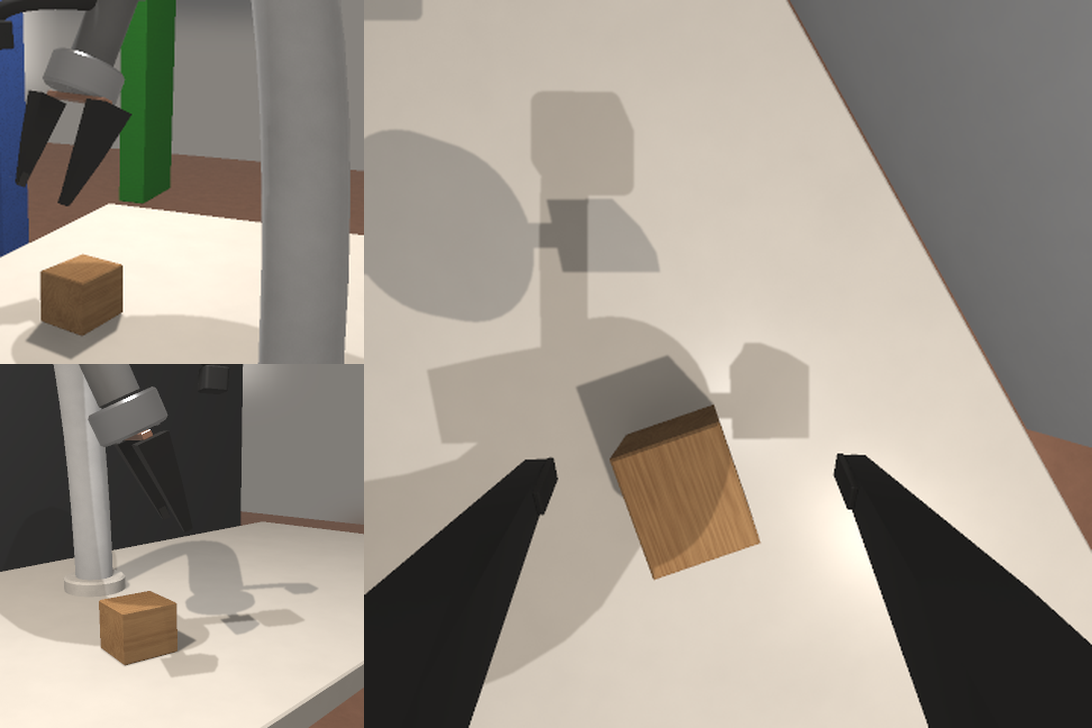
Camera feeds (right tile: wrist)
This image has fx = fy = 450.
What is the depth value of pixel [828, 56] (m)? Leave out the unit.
0.818
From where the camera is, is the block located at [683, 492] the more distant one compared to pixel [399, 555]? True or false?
False.
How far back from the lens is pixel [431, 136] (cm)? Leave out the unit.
23.9
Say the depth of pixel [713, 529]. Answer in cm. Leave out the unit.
21.0
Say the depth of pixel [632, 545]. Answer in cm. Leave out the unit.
26.2
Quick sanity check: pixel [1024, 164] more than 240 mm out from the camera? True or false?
True.
